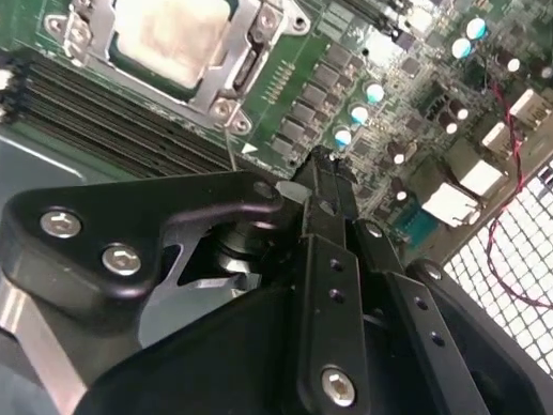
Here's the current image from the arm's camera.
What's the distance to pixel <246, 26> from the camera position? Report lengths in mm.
Around 180 mm.
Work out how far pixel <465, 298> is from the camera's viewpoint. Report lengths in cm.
Around 10.8 cm.
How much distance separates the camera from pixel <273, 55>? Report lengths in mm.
Around 192 mm.
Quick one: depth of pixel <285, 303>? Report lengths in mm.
Around 84 mm.
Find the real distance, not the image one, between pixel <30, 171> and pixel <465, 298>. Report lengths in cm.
Around 20.5 cm.
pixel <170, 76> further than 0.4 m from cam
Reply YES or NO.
NO.
